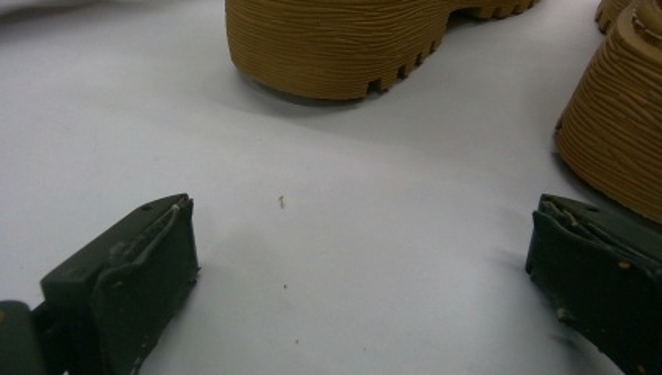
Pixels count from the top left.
The picture puts point <94, 33> at a depth of 21 cm.
Point <637, 199> has a depth from the camera of 10 cm.
Of point <278, 127> and point <448, 202>, the one in front from the camera's view is point <448, 202>.
Seen from the camera, point <420, 172> lies at a depth of 12 cm.
The scene depth at point <523, 121> is 15 cm.
